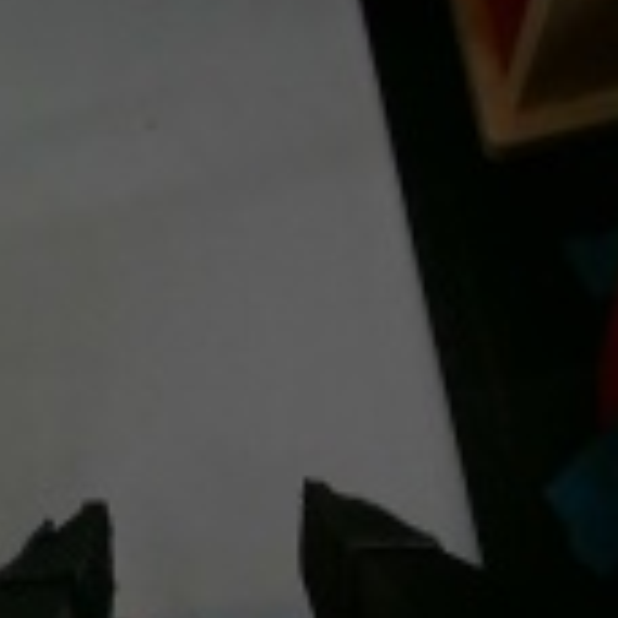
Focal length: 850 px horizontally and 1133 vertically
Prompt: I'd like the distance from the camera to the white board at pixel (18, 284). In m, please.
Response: Roughly 0.251 m.

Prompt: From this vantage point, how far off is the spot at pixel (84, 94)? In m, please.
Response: Roughly 0.272 m.

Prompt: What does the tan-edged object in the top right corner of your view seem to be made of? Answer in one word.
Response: Wood

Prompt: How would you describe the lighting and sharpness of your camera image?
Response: Very dim and blurry

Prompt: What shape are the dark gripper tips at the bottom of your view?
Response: They are jagged and roughly pointed at the top.

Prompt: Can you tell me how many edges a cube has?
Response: A cube has twelve edges.

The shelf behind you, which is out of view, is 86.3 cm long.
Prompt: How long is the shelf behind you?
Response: 86.3 cm

